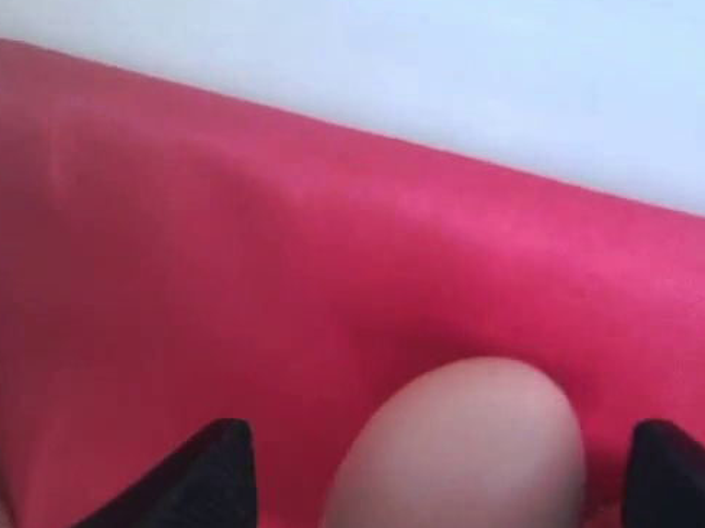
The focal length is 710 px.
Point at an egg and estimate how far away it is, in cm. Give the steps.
Pixel: (453, 498)
Endpoints: (326, 503), (582, 503)
Size in pixels = 582 - 326 = 256 px
Physical size: about 4.1 cm
Depth = focal length * physical size / size in pixels = 710 * 4.1 / 256 = 11.4 cm
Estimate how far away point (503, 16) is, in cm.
13.8
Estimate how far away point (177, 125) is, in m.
0.14
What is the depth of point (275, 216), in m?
0.14
